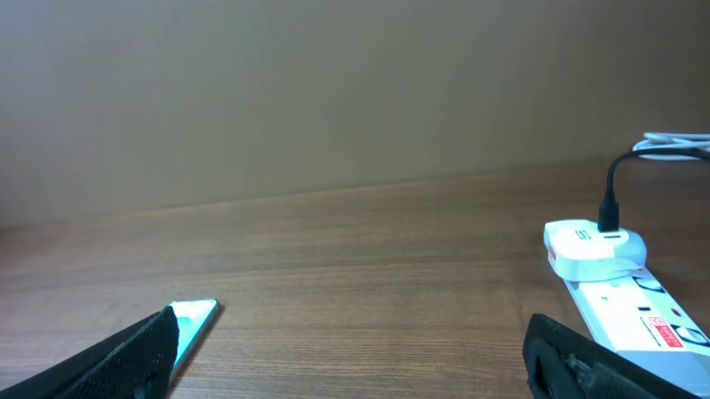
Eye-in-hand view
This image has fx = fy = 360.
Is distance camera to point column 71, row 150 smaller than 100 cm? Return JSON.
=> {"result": true}
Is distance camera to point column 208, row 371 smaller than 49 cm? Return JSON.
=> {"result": true}
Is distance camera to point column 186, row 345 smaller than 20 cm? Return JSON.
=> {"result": false}
